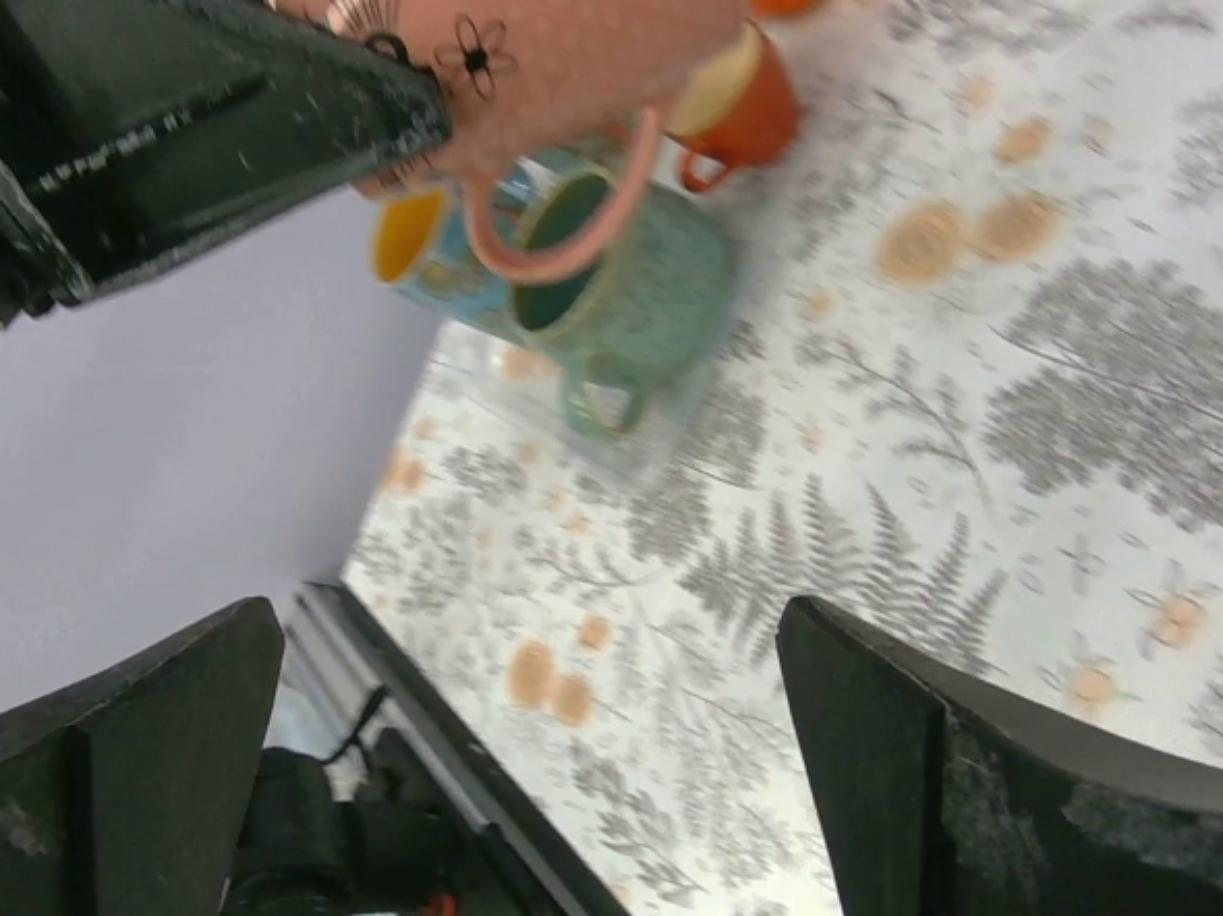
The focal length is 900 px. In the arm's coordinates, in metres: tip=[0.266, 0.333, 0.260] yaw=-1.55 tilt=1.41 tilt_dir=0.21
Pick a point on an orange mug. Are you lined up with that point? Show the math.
Orange mug: pixel (734, 115)
Where the gripper would land if it went straight down: (1110, 768)
Error right in the image ≈ -0.062 m
Error up in the image ≈ 0.307 m
Image right, in the arm's axes = (cos(yaw), sin(yaw)) = (cos(-1.55), sin(-1.55)) = (0.021, -1.000)
Image up, in the arm's axes = (-sin(yaw), cos(yaw)) = (1.000, 0.021)
Move = error right * image right + error up * image up = -0.062 * (0.021, -1.000) + 0.307 * (1.000, 0.021) = (0.306, 0.068) m
Target = tip + move = (0.266, 0.333) + (0.306, 0.068) = (0.572, 0.401) m
Distance to move = sqrt(0.306^2 + 0.068^2) = 0.313 m
Lined up (within 0.02 m)? 0.313 >= 0.02, so no
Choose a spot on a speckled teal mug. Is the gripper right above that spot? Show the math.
Speckled teal mug: pixel (624, 322)
Where the gripper would land if it went straight down: (1110, 768)
Error right in the image ≈ -0.130 m
Error up in the image ≈ 0.219 m
Image right, in the arm's axes = (cos(yaw), sin(yaw)) = (cos(-1.55), sin(-1.55)) = (0.021, -1.000)
Image up, in the arm's axes = (-sin(yaw), cos(yaw)) = (1.000, 0.021)
Move = error right * image right + error up * image up = -0.130 * (0.021, -1.000) + 0.219 * (1.000, 0.021) = (0.216, 0.135) m
Target = tip + move = (0.266, 0.333) + (0.216, 0.135) = (0.482, 0.468) m
Distance to move = sqrt(0.216^2 + 0.135^2) = 0.255 m
Lined up (within 0.02 m)? 0.255 >= 0.02, so no
